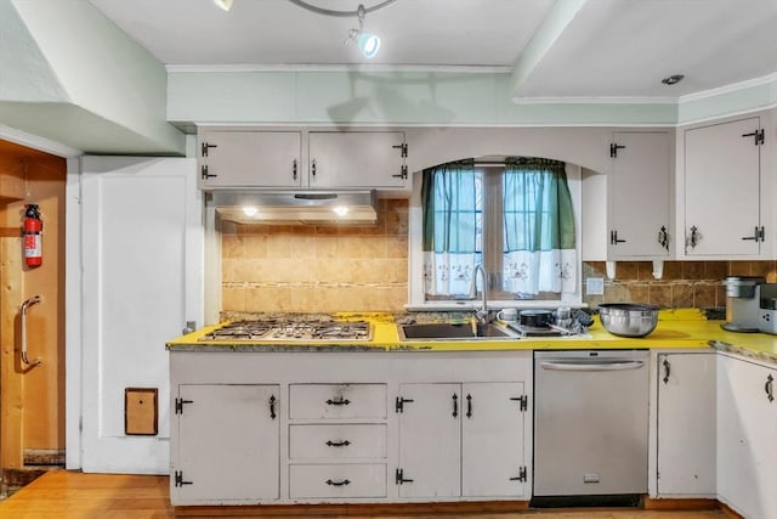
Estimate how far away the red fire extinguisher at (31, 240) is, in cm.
263.1
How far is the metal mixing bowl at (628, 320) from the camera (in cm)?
224.0
